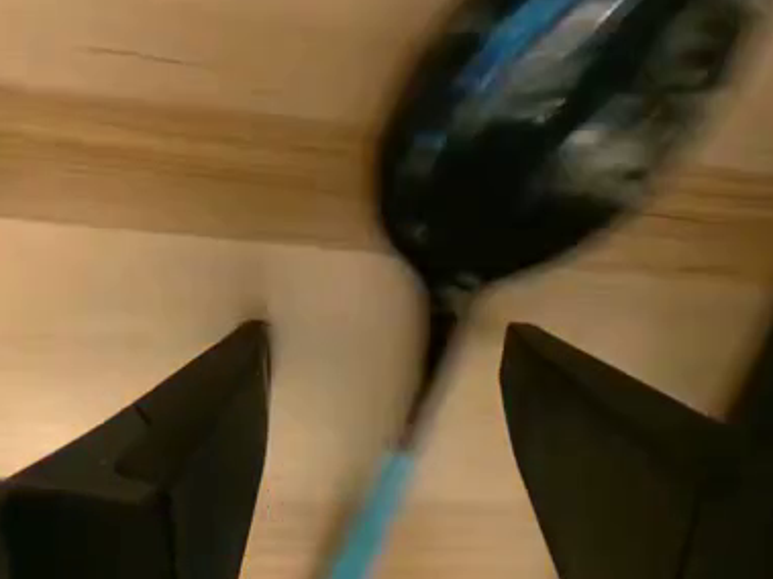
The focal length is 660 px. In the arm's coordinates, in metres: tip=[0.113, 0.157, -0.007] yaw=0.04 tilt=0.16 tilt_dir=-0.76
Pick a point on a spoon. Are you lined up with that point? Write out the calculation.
Spoon: at (563, 82)
Going straight down, the gripper lands at: (376, 328)
Offset right in the image ≈ 0.023 m
Offset up in the image ≈ 0.045 m
Image right, in the arm's axes = (cos(yaw), sin(yaw)) = (cos(0.04), sin(0.04)) = (0.999, 0.040)
Image up, in the arm's axes = (-sin(yaw), cos(yaw)) = (-0.040, 0.999)
Move = offset right · image right + offset up · image up = 0.023 · (0.999, 0.040) + 0.045 · (-0.040, 0.999) = (0.021, 0.046) m
Target = tip + move = (0.113, 0.157) + (0.021, 0.046) = (0.134, 0.203) m
Distance to move = √(0.021² + 0.046²) = 0.051 m
Lined up (within 0.02 m)? 0.051 ≥ 0.02, so no
